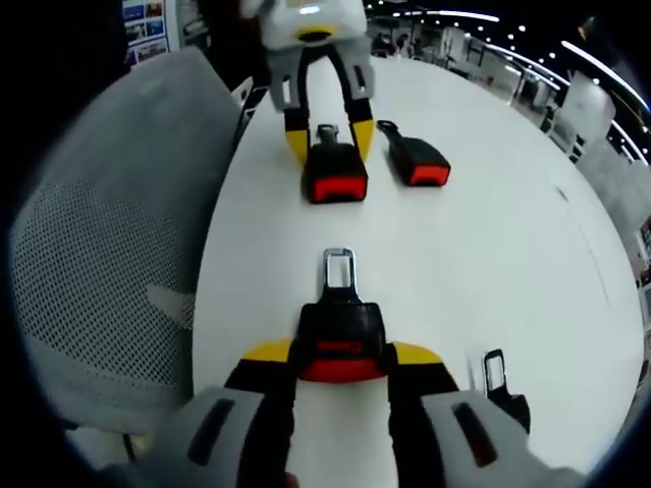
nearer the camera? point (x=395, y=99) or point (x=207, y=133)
point (x=207, y=133)

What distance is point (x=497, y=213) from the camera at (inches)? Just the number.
7.5

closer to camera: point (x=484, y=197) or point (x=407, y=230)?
point (x=407, y=230)

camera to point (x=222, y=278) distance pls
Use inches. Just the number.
6.1

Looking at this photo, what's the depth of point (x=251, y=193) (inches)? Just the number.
8.1

